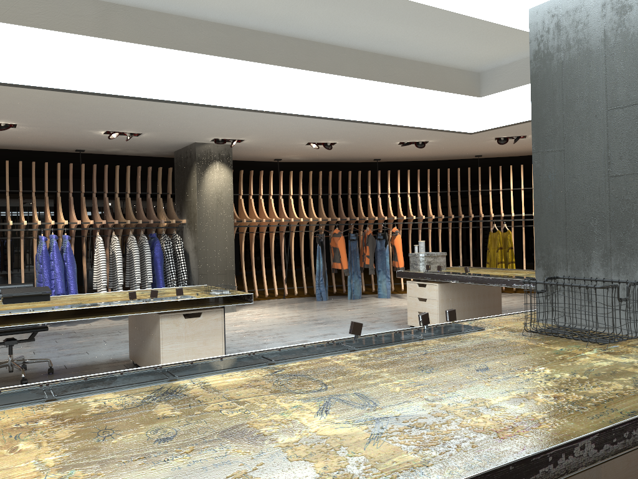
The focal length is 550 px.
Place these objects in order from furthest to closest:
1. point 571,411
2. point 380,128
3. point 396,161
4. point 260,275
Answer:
point 260,275 → point 396,161 → point 380,128 → point 571,411

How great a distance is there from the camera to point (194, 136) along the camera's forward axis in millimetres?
8378

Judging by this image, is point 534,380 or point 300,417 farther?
point 534,380

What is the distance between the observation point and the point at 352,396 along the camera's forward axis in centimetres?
182

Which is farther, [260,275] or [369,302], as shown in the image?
[260,275]

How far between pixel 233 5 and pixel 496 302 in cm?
519

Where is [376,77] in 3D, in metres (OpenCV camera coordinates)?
(0.48, -1.27, 4.61)

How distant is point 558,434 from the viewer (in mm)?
1440

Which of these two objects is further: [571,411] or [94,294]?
[94,294]

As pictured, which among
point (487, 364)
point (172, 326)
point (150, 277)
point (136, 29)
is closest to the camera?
point (487, 364)

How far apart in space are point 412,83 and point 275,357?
3.21 metres

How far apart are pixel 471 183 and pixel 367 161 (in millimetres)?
9090

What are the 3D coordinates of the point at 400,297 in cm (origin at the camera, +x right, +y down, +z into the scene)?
(158, 129, 1065)

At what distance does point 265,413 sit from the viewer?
166 cm

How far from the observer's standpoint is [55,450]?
4.63 feet

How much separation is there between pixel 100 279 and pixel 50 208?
7846 millimetres

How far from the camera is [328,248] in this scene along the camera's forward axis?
1936 cm

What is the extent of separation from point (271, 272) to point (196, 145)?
986 centimetres

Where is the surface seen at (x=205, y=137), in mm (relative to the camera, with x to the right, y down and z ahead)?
(-1730, -1413, 8452)

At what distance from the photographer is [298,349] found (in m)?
2.51

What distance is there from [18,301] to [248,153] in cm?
611

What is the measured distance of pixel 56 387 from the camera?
6.44 ft

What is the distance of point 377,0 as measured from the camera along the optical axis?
11.7ft
